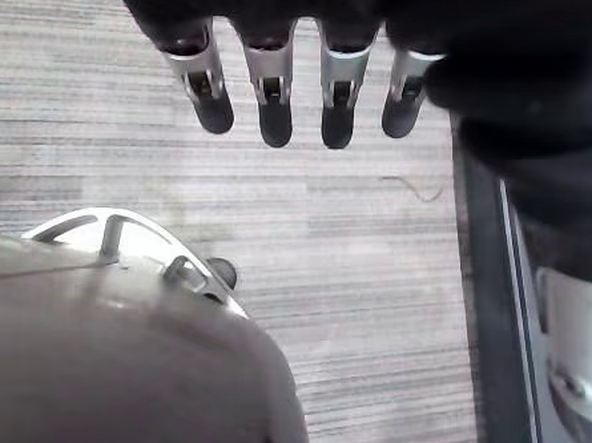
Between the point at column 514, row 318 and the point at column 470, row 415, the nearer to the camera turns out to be the point at column 514, row 318.
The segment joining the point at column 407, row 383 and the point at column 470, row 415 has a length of 4.9 inches.
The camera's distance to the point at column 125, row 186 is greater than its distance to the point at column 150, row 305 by 16.0 inches.
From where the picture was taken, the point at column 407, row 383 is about 24.3 inches away.
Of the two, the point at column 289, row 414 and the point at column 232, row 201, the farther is the point at column 232, row 201.
